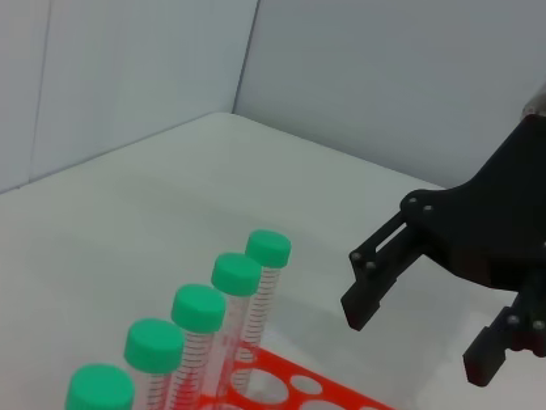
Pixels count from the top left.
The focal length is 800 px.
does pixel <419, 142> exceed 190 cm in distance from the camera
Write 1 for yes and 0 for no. 0
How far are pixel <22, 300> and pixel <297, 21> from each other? 53.4 cm
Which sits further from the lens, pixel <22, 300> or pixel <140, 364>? pixel <22, 300>
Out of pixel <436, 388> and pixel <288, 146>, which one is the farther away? pixel <288, 146>
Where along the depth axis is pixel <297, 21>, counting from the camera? 90.7 cm
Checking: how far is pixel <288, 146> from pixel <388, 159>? 11.4 cm
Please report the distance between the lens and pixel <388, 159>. 91.9 cm
